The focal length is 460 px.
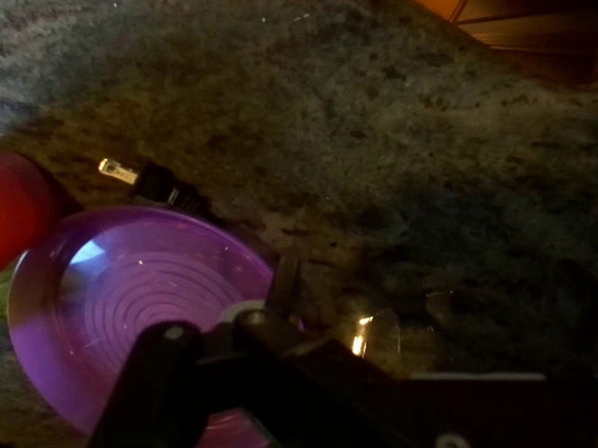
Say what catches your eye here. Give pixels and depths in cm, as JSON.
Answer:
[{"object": "plate", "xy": [152, 274], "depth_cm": 29.2}, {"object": "black plug", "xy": [165, 187], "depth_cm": 25.7}]

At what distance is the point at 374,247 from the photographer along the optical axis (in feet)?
0.90

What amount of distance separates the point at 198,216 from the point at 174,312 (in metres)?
0.07

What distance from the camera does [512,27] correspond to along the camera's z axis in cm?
22.6

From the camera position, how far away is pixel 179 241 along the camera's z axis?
0.28 metres

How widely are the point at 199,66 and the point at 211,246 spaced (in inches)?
3.93

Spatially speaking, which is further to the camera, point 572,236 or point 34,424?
point 34,424

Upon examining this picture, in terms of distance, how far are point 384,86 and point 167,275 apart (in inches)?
6.76

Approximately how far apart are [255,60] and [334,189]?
0.267 ft

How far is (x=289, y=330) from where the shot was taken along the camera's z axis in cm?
11.2

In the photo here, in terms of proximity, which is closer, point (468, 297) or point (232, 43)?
point (232, 43)

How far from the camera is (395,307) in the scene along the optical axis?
0.942 feet

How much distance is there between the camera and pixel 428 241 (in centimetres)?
26.8

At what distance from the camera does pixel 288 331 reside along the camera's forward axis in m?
0.11

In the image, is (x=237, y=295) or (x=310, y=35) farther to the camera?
(x=237, y=295)

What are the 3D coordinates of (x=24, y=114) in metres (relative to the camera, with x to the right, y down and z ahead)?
(-0.151, -0.061, 0.266)

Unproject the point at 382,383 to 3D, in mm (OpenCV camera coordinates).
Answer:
(16, 30, 85)

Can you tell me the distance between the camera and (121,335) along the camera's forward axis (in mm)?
311
